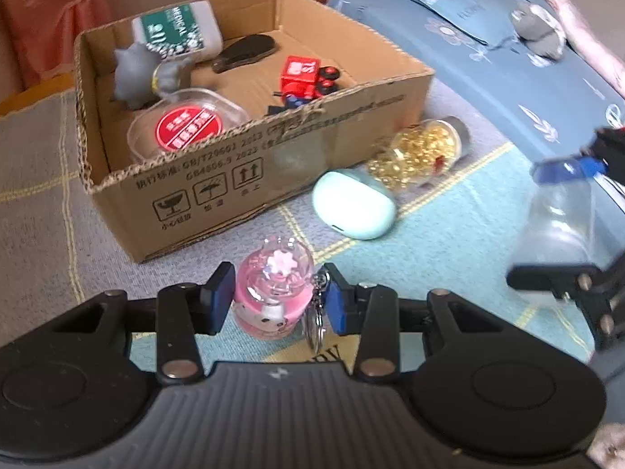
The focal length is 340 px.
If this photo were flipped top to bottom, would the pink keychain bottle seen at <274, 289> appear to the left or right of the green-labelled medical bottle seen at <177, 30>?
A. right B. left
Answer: A. right
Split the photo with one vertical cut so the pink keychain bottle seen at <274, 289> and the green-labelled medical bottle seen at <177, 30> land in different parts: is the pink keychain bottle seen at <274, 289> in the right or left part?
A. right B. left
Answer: A. right
